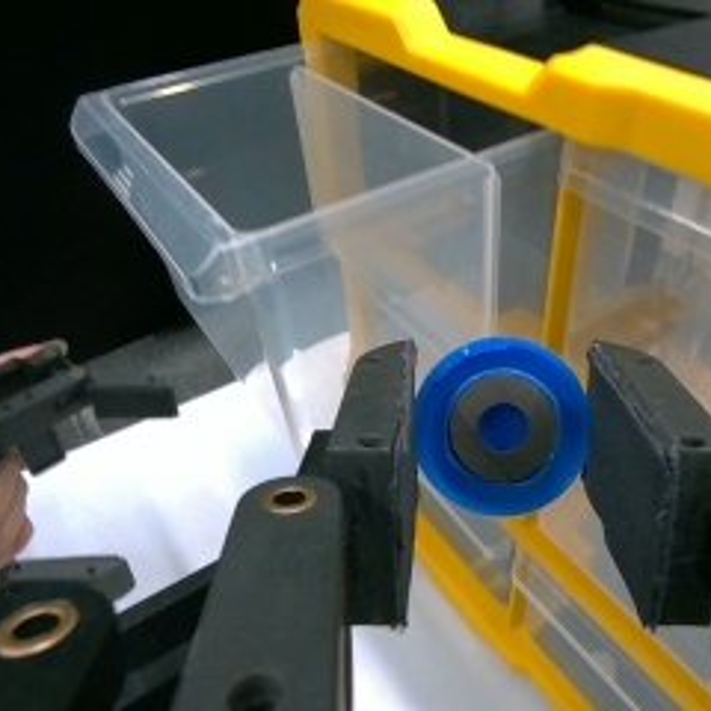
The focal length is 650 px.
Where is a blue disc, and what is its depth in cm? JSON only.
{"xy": [502, 392], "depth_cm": 9.1}
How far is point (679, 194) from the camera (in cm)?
14.4
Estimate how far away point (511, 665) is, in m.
0.34
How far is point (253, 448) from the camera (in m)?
0.48
